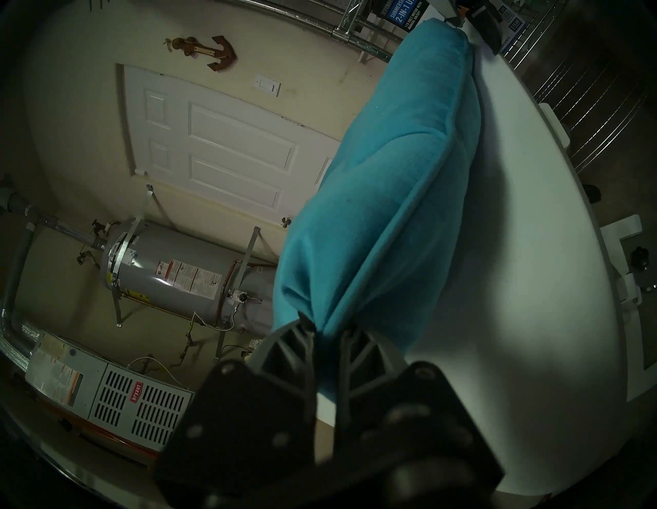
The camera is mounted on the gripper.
From the cushion @ (x=384, y=185) to pixel (x=374, y=219) it is 0.02 m.
From pixel (x=287, y=179) to pixel (x=126, y=138) it is 1.09 m.
From pixel (x=136, y=171) to pixel (x=147, y=283) it is 0.81 m.
From pixel (x=215, y=247) to pixel (x=301, y=170) it is 0.99 m.
